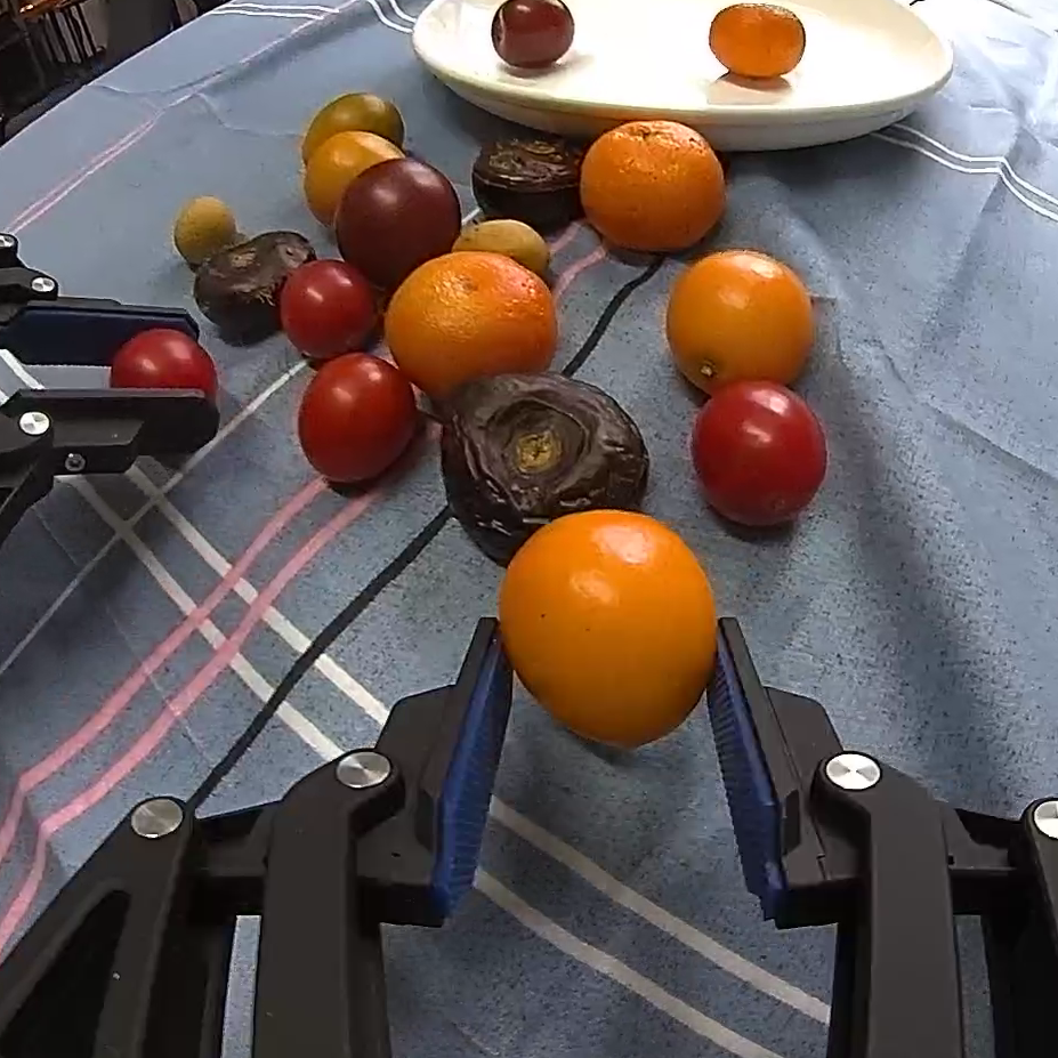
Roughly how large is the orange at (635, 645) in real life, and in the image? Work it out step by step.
Real size ≈ 3.7 cm
Endpoints: (529, 540), (694, 704)
Apparent size = √((694 − 529)² + (704 − 540)²) = 233 px
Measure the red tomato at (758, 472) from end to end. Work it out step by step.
Real size ≈ 3.1 cm
Endpoints: (758, 381), (758, 525)
Apparent size = 525 − 381 = 144 px
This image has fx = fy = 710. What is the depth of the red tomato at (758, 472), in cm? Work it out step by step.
Distance from the camera = focal length × real size ÷ apparent size = 710 × 3.1 ÷ 144 = 15.3 cm
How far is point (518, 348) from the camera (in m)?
0.165
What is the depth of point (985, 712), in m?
0.116
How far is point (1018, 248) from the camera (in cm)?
22.2
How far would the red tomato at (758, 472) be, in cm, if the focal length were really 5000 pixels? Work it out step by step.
Distance from the camera = focal length × real size ÷ apparent size = 5000 × 3.1 ÷ 144 = 107.6 cm
